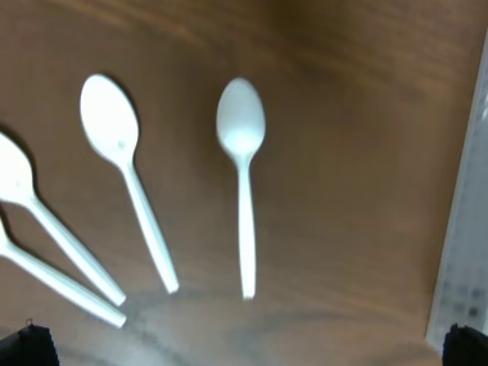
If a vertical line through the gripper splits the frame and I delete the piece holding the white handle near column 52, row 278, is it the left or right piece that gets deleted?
left
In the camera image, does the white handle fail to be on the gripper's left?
no
